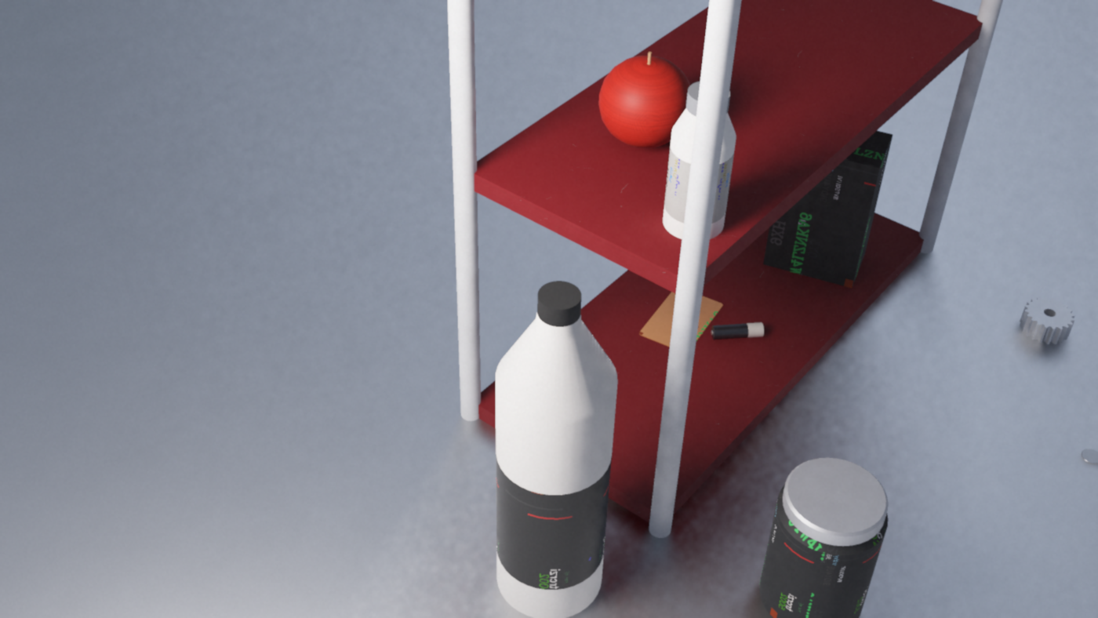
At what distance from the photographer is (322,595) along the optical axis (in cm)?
106.6

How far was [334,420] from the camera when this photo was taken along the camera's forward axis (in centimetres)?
121.5

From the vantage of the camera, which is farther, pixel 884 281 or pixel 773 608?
pixel 884 281

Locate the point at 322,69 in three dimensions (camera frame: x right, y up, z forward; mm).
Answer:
(-294, 311, 1683)

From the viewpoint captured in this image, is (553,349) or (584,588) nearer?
(553,349)

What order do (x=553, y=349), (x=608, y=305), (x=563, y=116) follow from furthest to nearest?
(x=608, y=305), (x=563, y=116), (x=553, y=349)

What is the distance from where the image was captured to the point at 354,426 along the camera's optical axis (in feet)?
3.970

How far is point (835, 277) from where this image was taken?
1347 mm

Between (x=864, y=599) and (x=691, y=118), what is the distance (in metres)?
0.416

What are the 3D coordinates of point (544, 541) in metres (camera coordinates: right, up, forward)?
(-0.003, -0.177, 0.988)

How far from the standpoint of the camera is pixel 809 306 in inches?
52.20

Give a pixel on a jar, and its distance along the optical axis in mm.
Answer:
[823, 541], 968 mm

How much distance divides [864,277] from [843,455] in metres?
0.244

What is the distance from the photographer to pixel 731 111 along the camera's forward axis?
1.112 meters

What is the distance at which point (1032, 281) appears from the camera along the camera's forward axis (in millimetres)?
1391

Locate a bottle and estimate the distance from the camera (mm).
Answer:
(553, 459), 926 mm

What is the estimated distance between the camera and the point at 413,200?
1475mm

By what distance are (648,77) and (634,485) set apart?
0.359 m

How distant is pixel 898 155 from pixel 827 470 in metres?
0.671
